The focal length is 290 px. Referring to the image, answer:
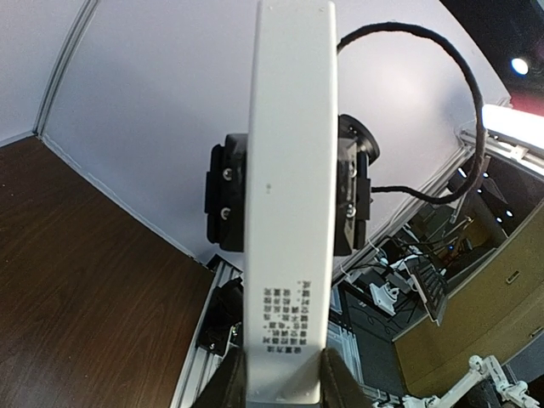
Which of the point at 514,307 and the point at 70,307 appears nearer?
the point at 70,307

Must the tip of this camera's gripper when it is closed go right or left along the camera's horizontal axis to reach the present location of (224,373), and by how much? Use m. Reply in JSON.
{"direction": "left", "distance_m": 0.017}

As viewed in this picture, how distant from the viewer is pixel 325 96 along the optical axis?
85mm

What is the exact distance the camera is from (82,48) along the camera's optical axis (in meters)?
0.572

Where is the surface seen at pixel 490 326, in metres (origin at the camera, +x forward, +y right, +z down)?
(1.912, 1.845, 1.000)

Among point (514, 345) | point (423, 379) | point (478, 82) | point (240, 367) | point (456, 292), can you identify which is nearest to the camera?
point (240, 367)

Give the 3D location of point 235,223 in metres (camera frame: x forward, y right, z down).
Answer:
(0.152, -0.024, 0.006)

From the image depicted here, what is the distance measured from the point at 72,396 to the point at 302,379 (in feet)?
1.510

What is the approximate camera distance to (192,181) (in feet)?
2.384

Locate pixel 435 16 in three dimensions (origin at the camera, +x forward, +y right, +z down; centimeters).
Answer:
(50.9, 37.6, -47.3)

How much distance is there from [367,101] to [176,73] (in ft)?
1.526

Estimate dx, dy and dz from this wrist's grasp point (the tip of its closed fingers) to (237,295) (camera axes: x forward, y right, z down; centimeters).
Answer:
(47.6, -8.8, 11.7)

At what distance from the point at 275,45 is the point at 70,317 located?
1.813 feet

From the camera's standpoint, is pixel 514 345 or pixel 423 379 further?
pixel 423 379

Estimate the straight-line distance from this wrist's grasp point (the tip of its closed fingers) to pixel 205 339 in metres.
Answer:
0.557

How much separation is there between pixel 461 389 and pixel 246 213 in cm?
102.7

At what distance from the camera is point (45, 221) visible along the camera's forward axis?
49.1cm

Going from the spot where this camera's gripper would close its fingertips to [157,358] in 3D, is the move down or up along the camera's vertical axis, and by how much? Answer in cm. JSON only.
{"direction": "down", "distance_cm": 22.8}

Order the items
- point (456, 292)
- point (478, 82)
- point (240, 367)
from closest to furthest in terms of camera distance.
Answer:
point (240, 367), point (478, 82), point (456, 292)

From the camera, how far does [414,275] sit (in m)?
0.634

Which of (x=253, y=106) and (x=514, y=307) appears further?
(x=514, y=307)

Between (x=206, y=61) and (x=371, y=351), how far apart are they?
266.5cm

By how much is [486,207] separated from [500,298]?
8.054 feet

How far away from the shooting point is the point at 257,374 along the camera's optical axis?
0.291 ft

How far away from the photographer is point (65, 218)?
0.538 metres

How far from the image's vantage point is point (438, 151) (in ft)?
2.155

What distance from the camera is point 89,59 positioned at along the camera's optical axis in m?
0.587
